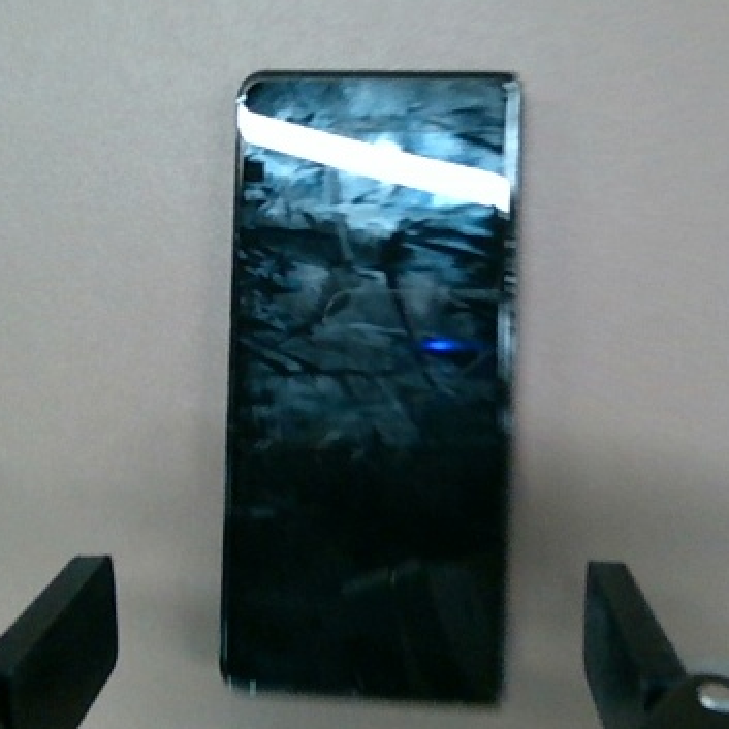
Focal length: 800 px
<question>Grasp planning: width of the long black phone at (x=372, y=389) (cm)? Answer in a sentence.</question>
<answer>Edge to edge, the long black phone at (x=372, y=389) spans 7.2 cm.</answer>
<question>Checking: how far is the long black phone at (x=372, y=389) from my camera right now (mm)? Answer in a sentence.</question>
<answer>Relative to the camera, the long black phone at (x=372, y=389) sits at a depth of 200 mm.</answer>
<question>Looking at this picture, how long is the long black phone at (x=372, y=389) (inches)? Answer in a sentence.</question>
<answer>Tip to tip, the long black phone at (x=372, y=389) measures about 6.2 in.</answer>
